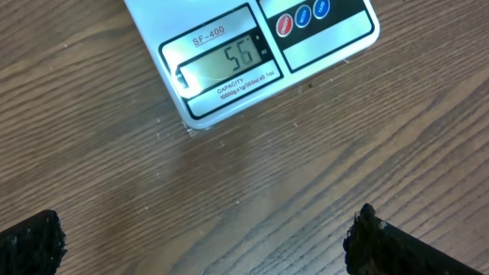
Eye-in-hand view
What length does the display located at (x=209, y=69) have (mm)? Number only.
55
How wide is the display located at (x=209, y=69), so I know how far to open the claw (mm)? Number only.
21
Report the depth value at the scale located at (x=251, y=17). I need it in mm. Number only.
204
